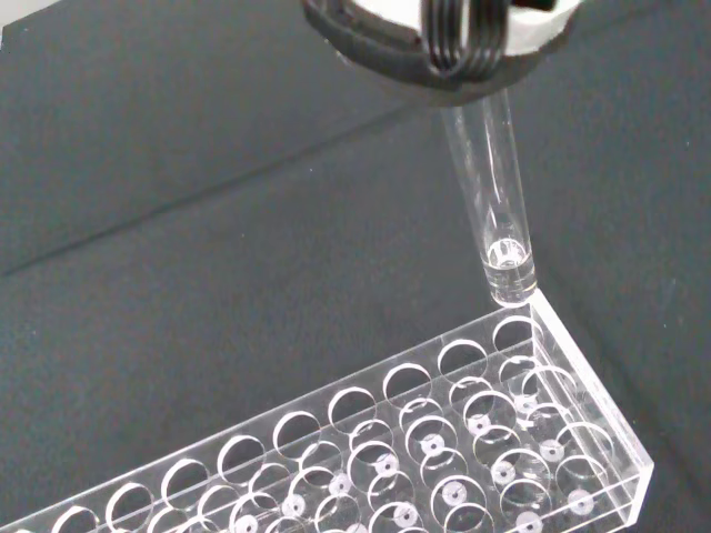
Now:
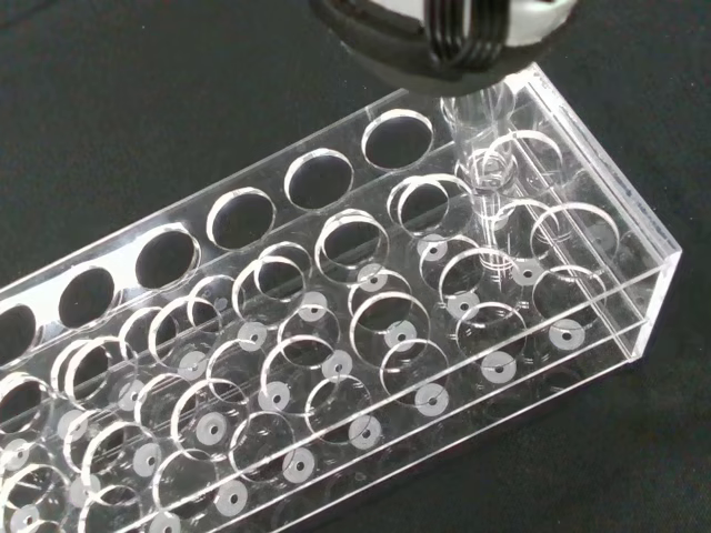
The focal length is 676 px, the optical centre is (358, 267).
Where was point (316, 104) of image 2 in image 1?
[389, 296]
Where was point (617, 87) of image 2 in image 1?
[621, 305]
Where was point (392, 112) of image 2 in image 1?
[458, 341]
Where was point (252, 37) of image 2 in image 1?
[341, 237]
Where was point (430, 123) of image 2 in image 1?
[484, 349]
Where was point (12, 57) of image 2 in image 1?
[151, 236]
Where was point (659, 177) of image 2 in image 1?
[653, 381]
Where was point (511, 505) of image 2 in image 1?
out of view
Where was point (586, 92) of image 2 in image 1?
[598, 307]
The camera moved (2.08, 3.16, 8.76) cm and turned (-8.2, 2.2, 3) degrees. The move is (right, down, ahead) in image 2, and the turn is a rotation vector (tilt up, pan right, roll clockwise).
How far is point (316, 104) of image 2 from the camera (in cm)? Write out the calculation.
In image 1: (389, 296)
Lens distortion: small
With the camera's turn undone = (389, 296) rotated by (8.2, -2.2, -3) degrees = (362, 198)
Shift in y = 198 − 104 = 94 px
Pixels from centre = 198 − 267 = -69 px
Depth = (focal length × move down − pixels from centre × move ahead) ÷ shift = (676 × 3.16 − (-69) × 8.76) ÷ 94 = (2136.16 − (-604.44)) ÷ 94 = 2740.6 ÷ 94 = 29.2 cm
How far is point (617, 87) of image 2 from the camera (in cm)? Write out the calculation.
In image 1: (621, 305)
Lens distortion: small
With the camera's turn undone = (621, 305) rotated by (8.2, -2.2, -3) degrees = (591, 195)
Shift in y = 195 − 87 = 108 px
Pixels from centre = 195 − 267 = -72 px
Depth = (focal length × move down − pixels from centre × move ahead) ÷ shift = (676 × 3.16 − (-72) × 8.76) ÷ 108 = (2136.16 − (-630.72)) ÷ 108 = 2766.88 ÷ 108 = 25.6 cm
